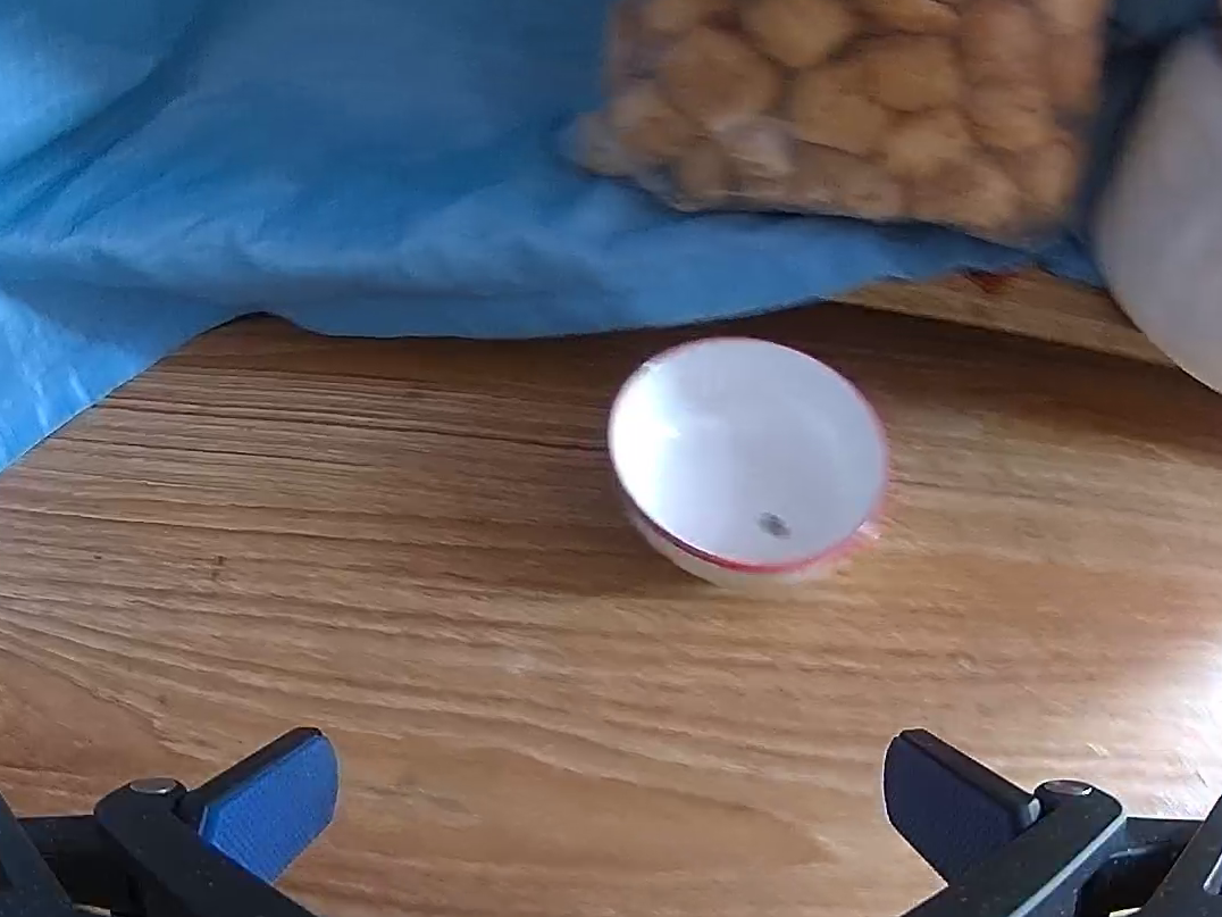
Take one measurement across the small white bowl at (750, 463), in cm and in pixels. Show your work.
Actual span ≈ 8.7 cm
Edge pixels: (611, 470), (887, 449)
Span in the image = √((887 - 611)² + (470 - 449)²) = 277 px
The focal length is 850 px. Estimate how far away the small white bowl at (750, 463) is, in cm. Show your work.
Distance from the camera = focal length × actual span / span in the image = 850 × 8.7 / 277 = 26.7 cm
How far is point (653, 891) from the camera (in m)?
0.218
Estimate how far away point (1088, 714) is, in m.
0.246
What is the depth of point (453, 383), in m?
0.307
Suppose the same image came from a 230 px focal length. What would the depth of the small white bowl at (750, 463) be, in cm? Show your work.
Distance from the camera = focal length × actual span / span in the image = 230 × 8.7 / 277 = 7.2 cm
